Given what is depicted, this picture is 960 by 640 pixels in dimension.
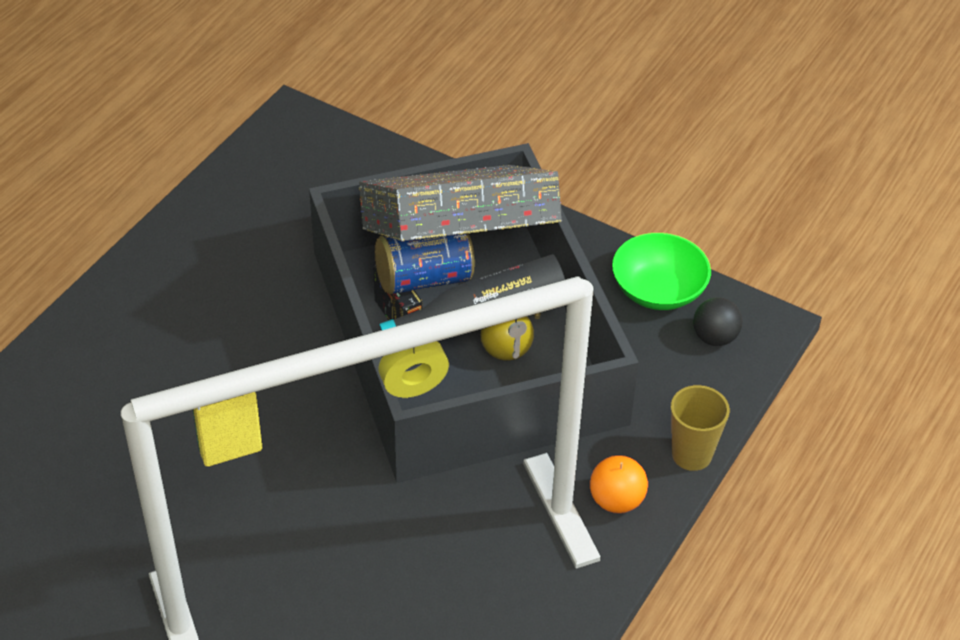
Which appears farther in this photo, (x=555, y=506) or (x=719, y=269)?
(x=719, y=269)

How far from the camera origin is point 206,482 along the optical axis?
2.061 metres

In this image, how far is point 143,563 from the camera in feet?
6.507

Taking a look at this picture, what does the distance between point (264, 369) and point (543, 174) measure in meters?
0.578

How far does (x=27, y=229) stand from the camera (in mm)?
3570

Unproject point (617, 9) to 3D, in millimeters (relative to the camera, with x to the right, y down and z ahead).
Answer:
(326, -736, 4088)

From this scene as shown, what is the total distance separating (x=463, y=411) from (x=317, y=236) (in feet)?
1.247

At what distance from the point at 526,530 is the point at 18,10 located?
2.517 m

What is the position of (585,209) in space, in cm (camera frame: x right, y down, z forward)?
(22.2, -23.3, 363.8)

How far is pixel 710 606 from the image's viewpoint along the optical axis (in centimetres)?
299.1

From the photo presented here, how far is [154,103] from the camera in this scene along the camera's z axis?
3.837 metres

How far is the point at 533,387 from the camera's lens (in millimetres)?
2012

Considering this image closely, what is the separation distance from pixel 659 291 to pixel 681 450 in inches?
11.41

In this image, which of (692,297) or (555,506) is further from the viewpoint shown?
(692,297)

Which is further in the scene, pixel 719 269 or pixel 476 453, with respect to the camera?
pixel 719 269

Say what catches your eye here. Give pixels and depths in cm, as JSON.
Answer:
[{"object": "sponge", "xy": [228, 429], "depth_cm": 170.1}, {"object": "can", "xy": [423, 262], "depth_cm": 213.6}]

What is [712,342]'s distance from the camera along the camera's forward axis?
2.190 m

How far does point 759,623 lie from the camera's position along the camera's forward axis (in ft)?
9.744
